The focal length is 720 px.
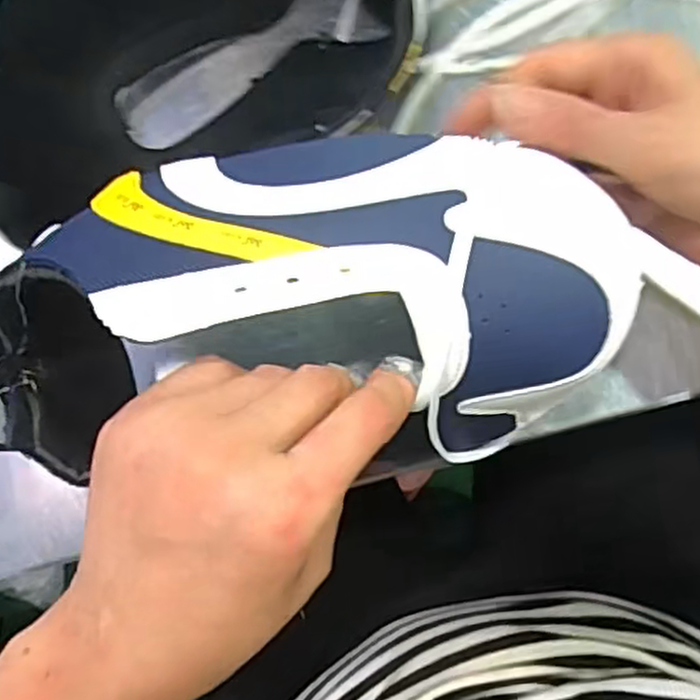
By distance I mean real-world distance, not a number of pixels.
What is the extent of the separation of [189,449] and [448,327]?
0.321 ft

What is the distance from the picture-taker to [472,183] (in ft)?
0.84

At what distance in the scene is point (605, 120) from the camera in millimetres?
253

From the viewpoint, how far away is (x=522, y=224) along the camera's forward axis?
0.815ft

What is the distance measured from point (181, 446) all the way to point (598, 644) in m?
0.25

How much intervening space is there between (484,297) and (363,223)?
0.05 metres

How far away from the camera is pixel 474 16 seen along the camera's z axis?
37.3 centimetres

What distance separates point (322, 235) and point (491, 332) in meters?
0.07

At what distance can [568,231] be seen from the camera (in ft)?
0.83

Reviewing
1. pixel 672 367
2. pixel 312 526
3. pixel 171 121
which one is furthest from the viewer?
pixel 171 121

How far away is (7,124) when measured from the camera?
35.7 centimetres

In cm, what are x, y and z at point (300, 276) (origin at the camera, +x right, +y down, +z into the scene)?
(-1.6, -2.4, 24.3)

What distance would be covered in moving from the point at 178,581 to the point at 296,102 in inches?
9.35

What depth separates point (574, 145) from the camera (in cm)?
25.7

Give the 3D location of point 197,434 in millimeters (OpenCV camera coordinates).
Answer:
(-43, 24, 205)

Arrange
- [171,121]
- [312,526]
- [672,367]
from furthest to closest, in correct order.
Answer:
[171,121] > [672,367] > [312,526]

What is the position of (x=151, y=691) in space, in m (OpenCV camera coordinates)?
(-0.059, 0.101, 0.209)

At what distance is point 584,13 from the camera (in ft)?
1.23

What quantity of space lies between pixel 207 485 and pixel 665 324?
0.24 metres

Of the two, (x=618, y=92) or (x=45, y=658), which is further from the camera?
(x=618, y=92)

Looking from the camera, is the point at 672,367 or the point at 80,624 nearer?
the point at 80,624

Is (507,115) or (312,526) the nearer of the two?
(312,526)

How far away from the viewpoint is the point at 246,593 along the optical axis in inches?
7.98
